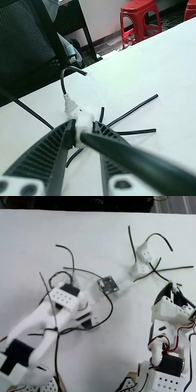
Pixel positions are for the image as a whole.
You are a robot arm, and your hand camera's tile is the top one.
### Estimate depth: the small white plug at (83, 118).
Approx. 0.13 meters

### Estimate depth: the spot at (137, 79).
Approx. 0.40 meters

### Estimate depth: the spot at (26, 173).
Approx. 0.08 meters

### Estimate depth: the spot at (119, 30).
Approx. 2.21 meters

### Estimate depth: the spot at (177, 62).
Approx. 0.41 meters

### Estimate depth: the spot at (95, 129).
Approx. 0.12 meters

